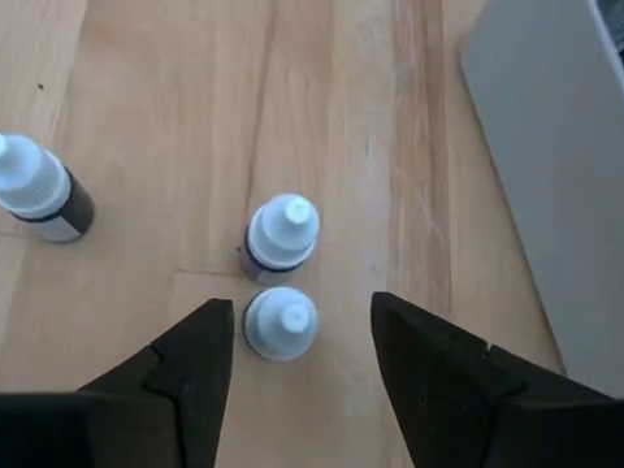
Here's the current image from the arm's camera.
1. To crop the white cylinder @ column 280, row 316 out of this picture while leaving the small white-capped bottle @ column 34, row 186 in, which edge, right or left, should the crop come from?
right
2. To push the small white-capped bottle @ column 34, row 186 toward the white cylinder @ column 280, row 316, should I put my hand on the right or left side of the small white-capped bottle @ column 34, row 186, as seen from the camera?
left
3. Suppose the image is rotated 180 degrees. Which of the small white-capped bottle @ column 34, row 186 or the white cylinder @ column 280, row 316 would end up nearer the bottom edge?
the small white-capped bottle
